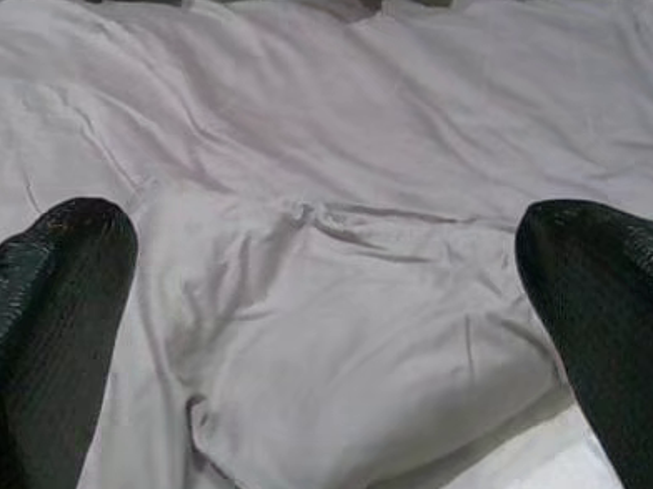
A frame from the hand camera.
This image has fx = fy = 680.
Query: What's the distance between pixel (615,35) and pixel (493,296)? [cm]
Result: ~61.2 centimetres
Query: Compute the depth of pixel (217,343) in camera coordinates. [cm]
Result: Close to 46.4 centimetres.
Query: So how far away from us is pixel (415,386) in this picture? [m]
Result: It's 0.409 metres away.
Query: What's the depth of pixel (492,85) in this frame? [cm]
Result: 82.8 centimetres or so.
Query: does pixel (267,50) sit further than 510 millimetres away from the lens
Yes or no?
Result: Yes
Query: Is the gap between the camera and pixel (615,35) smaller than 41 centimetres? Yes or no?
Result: No
